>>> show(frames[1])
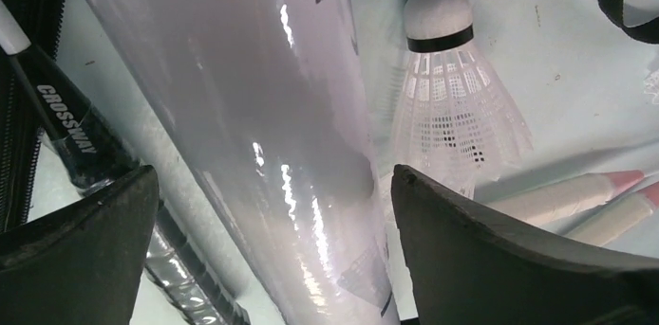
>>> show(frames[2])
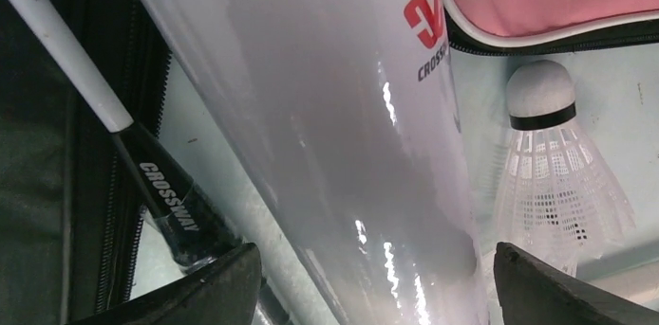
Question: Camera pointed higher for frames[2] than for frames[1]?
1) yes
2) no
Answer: 1) yes

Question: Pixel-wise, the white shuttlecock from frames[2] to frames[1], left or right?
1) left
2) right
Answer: 1) left

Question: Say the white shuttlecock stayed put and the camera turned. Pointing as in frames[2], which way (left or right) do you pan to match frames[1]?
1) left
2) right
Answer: 2) right

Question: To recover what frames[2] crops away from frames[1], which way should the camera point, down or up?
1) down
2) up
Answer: 1) down

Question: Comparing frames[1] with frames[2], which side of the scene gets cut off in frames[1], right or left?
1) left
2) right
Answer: 1) left

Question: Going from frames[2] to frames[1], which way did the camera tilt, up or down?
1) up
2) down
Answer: 2) down

